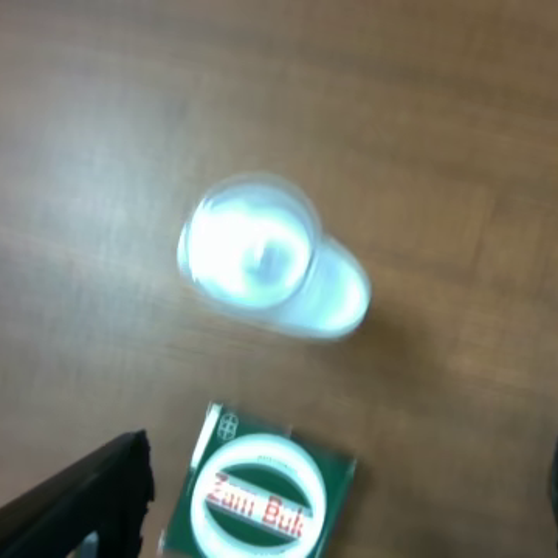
i need the depth for the dark green ointment box at [262, 498]
21 centimeters
What is the two-direction offset between the gripper axis and the dark green ointment box at [262, 498]?
4 centimeters left, then 10 centimeters down
